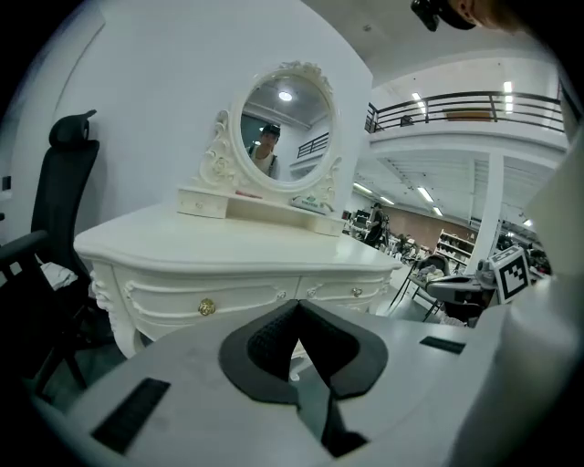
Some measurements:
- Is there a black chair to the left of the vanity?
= Yes, a black office chair stands to the left of it.
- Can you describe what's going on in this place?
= A white, ornate vanity table with an oval mirror stands against a pale wall, with black gripper jaws in front of it. A black office chair is on the left, and on the right a large, cluttered room opens up beneath a railed upper level. Bright ceiling lights shine over the space.
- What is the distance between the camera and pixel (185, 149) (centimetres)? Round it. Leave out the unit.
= 40
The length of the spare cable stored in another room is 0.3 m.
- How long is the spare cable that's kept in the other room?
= The spare cable is 0.3 m long.
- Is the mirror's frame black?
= No, the mirror's frame is white.
